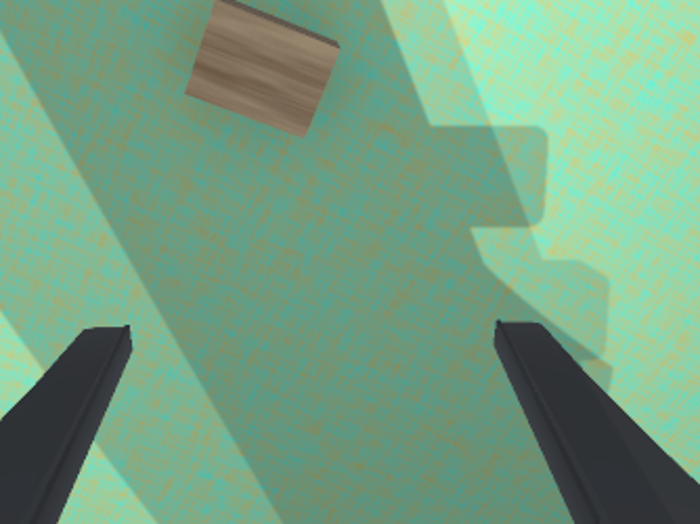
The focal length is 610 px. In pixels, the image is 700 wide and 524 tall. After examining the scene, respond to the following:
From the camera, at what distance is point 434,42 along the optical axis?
0.689 feet

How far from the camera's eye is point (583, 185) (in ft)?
0.790

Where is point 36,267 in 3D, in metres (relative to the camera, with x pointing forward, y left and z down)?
(0.239, 0.124, 0.002)

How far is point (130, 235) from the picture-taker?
23.6 centimetres

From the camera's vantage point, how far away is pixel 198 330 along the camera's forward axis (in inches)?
10.18

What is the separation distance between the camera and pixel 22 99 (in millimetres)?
208

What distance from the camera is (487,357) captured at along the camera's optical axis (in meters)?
0.276

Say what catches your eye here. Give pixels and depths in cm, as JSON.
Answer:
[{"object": "block", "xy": [263, 66], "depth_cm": 19.2}]

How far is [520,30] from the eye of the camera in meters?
0.210

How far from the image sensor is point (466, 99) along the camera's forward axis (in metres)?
0.221

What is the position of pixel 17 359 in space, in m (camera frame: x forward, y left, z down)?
(0.259, 0.140, 0.040)
